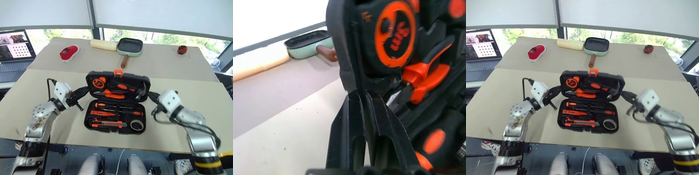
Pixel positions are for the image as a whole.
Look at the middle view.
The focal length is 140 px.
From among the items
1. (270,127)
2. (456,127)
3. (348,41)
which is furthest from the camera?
(270,127)

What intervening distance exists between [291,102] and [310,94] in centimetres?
3.8

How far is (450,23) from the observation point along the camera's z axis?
0.460ft

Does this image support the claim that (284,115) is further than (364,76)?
Yes

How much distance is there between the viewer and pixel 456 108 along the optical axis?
153 millimetres

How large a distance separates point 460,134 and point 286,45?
49.8 centimetres

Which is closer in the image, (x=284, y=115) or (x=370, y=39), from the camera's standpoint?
(x=370, y=39)

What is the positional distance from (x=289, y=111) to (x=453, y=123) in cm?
23.4

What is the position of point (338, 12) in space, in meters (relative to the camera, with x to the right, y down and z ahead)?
(-0.006, -0.040, 0.076)

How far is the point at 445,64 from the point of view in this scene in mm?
166

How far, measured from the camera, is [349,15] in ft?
0.256

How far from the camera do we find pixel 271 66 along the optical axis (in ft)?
1.448

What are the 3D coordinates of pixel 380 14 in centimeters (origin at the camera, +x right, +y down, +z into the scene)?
(1.8, -4.4, 8.4)

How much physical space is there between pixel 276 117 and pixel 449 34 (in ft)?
0.882

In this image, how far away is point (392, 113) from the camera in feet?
0.234

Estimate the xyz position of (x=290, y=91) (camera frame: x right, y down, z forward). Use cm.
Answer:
(-12.7, 0.8, 30.5)

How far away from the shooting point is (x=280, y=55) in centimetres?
44.6

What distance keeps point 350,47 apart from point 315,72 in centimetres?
29.3

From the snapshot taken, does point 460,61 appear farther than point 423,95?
Yes

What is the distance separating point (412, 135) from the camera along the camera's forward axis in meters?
0.132

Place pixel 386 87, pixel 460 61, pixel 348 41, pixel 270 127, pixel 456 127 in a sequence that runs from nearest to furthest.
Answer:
pixel 348 41 < pixel 386 87 < pixel 456 127 < pixel 460 61 < pixel 270 127

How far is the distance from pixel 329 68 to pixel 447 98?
0.886ft

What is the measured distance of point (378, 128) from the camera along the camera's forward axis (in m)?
0.062
